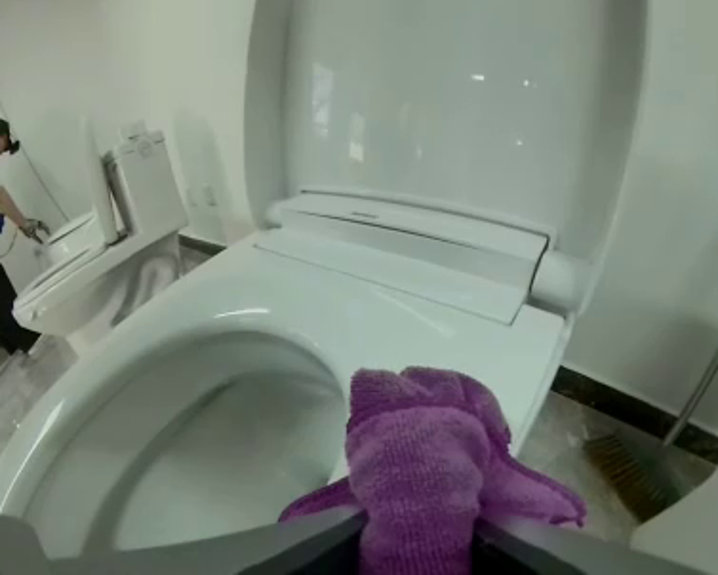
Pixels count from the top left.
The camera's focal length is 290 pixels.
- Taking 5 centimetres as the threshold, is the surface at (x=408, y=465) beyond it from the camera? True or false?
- true
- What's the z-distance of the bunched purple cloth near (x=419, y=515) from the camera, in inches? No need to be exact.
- The distance from the camera to the bunched purple cloth near (x=419, y=515) is 2 inches.
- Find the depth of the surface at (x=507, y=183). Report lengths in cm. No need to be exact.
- The range from the camera to the surface at (x=507, y=183) is 23 centimetres.
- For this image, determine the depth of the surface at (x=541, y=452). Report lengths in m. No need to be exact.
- The depth of the surface at (x=541, y=452) is 0.48 metres.
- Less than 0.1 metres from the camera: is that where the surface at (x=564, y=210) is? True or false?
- false
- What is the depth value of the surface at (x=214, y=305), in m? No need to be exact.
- From the viewpoint of this photo, the surface at (x=214, y=305) is 0.28 metres away.
